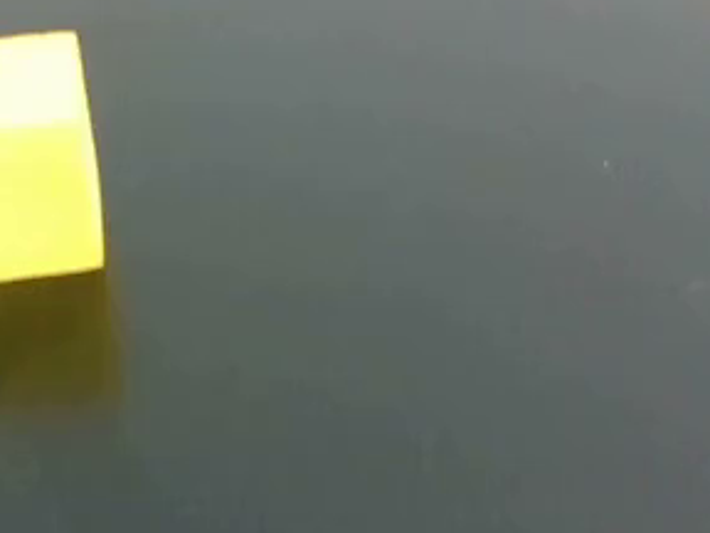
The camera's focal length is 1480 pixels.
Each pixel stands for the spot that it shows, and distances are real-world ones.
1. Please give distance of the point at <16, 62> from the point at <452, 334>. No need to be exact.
About 9 centimeters, straight-line.
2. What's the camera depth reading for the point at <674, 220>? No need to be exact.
Somewhere near 27 centimeters.
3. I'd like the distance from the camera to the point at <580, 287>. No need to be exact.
About 26 centimeters.
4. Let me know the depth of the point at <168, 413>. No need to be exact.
It's 24 centimeters away.
